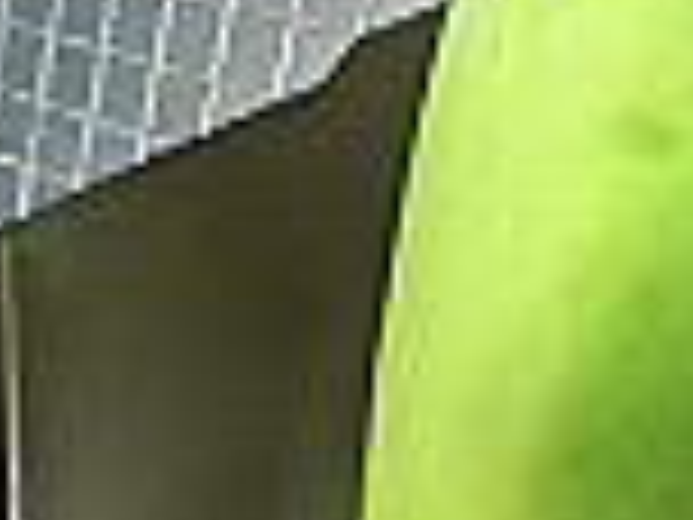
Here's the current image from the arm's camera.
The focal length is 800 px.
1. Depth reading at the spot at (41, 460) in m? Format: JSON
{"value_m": 0.329}
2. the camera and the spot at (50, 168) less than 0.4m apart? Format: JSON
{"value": false}
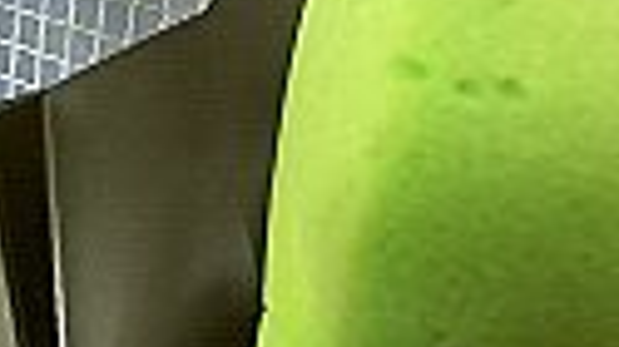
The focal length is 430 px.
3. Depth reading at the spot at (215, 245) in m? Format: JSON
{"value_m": 0.260}
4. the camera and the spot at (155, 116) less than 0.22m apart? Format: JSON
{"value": false}
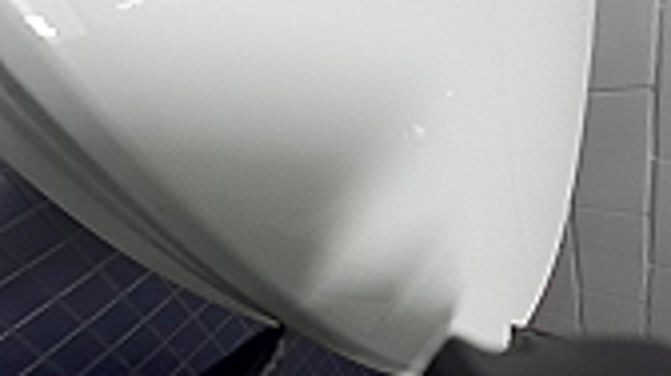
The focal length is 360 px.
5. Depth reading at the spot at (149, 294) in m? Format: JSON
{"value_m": 0.514}
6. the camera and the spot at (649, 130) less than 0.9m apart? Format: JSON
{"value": true}
